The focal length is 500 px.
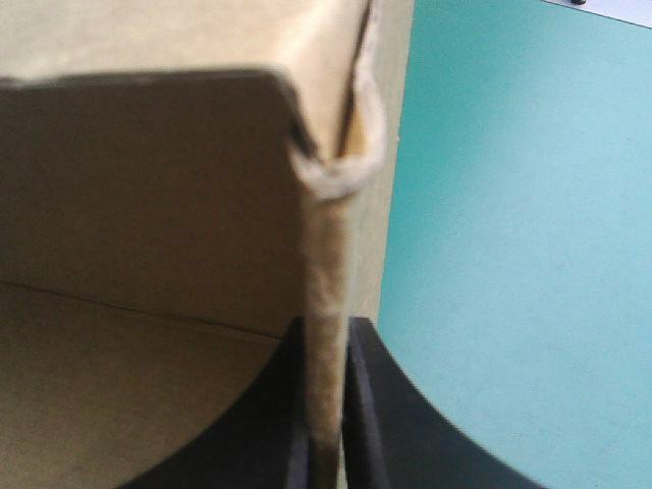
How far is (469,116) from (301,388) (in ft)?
0.935

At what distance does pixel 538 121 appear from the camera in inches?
12.95

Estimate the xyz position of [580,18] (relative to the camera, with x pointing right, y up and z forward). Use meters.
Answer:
(0.198, 0.157, 0.394)

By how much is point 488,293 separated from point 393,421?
0.195 meters

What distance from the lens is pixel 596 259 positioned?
0.265 m

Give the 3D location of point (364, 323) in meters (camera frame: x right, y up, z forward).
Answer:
(0.009, -0.024, 0.115)

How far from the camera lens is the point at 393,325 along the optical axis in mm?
250

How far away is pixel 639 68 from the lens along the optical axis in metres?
0.354

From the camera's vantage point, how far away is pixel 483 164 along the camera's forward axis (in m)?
0.309

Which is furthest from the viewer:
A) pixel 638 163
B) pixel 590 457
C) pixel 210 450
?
pixel 638 163

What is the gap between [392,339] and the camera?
0.808 ft

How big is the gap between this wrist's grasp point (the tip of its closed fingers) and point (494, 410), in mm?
136

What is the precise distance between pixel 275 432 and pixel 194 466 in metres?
0.013

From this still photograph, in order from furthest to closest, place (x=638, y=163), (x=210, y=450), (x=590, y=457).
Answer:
(x=638, y=163)
(x=590, y=457)
(x=210, y=450)

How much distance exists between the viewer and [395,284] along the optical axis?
10.36 inches

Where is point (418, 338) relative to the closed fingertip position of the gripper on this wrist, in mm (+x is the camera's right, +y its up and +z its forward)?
(44, -25, 123)

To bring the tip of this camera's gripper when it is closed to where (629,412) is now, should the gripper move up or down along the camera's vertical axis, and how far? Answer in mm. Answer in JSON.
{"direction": "down", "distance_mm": 51}

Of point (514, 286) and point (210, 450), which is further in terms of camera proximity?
point (514, 286)

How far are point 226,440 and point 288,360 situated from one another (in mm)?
27

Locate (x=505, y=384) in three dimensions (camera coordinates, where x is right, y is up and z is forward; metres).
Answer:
(0.082, -0.074, 0.230)

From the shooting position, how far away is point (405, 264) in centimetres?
27.0

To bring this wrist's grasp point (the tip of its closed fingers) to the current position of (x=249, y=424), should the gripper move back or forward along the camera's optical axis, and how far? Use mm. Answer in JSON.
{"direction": "back", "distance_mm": 47}

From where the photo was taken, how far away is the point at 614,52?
14.43 inches

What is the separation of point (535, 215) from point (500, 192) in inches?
0.93

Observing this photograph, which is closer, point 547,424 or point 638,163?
point 547,424

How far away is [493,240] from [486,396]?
0.086m

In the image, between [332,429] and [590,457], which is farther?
[590,457]
